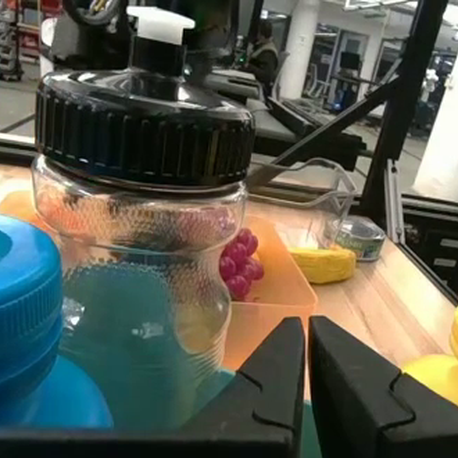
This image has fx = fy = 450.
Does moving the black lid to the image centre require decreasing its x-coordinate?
No
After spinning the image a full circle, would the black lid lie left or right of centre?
Left
